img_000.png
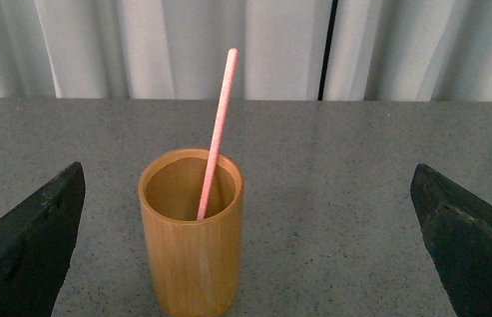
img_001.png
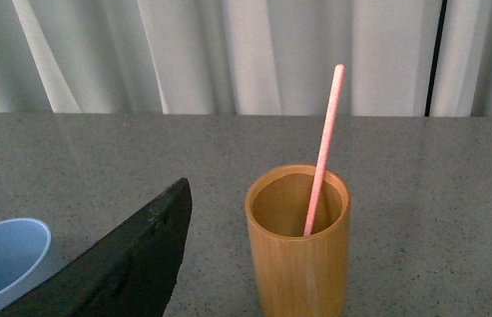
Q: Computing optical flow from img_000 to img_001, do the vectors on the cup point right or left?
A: right
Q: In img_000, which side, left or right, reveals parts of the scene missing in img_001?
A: right
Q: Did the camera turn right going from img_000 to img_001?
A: no
